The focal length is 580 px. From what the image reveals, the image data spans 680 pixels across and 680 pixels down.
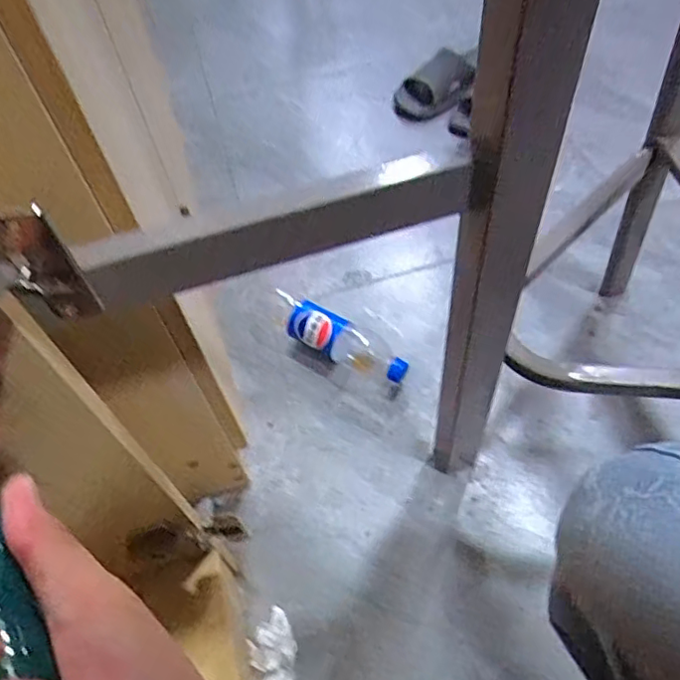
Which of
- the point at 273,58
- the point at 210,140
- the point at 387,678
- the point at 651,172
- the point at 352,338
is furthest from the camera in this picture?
the point at 273,58

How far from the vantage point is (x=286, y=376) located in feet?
2.574

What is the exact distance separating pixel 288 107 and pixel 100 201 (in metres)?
0.902

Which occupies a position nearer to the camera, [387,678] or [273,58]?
[387,678]

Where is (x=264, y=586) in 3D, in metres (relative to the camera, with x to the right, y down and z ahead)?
(-0.082, 0.269, 0.630)

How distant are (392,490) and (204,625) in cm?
26.0

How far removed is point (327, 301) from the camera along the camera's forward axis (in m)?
0.863

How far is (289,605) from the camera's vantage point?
2.023 feet

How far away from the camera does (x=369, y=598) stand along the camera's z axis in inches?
24.07

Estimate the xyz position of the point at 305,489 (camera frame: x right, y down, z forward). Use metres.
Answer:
(-0.041, 0.180, 0.692)

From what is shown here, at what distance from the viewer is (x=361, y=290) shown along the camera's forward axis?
87.0cm

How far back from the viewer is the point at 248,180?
1032 millimetres

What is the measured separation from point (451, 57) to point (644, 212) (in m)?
0.597

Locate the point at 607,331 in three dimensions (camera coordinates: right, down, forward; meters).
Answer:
(0.361, -0.011, 0.777)

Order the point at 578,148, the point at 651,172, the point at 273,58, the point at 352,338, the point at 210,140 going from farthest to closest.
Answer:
the point at 273,58 → the point at 210,140 → the point at 578,148 → the point at 352,338 → the point at 651,172

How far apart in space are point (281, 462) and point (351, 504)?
10.0 centimetres

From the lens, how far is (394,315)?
2.700 ft

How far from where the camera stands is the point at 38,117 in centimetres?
29.9

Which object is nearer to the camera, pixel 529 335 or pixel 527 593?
pixel 527 593

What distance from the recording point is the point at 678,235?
0.845 metres

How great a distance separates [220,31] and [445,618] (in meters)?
1.383

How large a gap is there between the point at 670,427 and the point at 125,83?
705 mm

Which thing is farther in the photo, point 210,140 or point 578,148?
point 210,140
